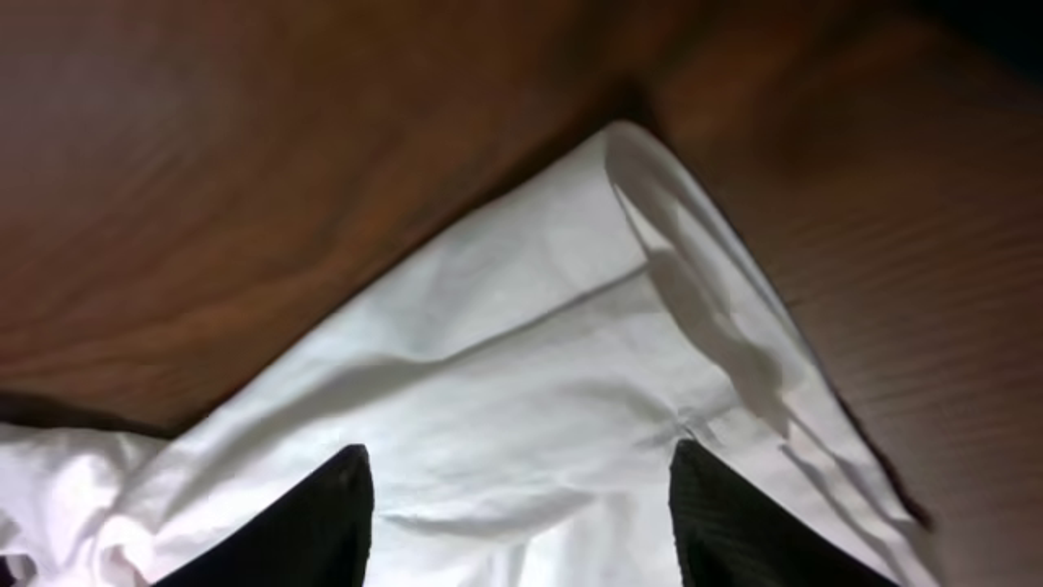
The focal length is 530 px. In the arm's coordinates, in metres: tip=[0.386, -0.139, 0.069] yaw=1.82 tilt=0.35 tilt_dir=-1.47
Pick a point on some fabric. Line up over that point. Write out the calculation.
Fabric: pixel (574, 339)
Spot straight below the gripper: (596, 334)
Offset right in the image ≈ -0.007 m
Offset up in the image ≈ -0.002 m
Image right, in the arm's axes = (cos(yaw), sin(yaw)) = (cos(1.82), sin(1.82)) = (-0.247, 0.969)
Image up, in the arm's axes = (-sin(yaw), cos(yaw)) = (-0.969, -0.247)
Move = offset right * image right + offset up * image up = -0.007 * (-0.247, 0.969) + (-0.002) * (-0.969, -0.247) = (0.004, -0.006) m
New position = tip + move = (0.386, -0.139) + (0.004, -0.006) = (0.390, -0.145) m
Length of the move = sqrt(0.004^2 + (-0.006)^2) = 0.007 m
Already lined up (within 0.02 m)? 0.007 < 0.02, so yes
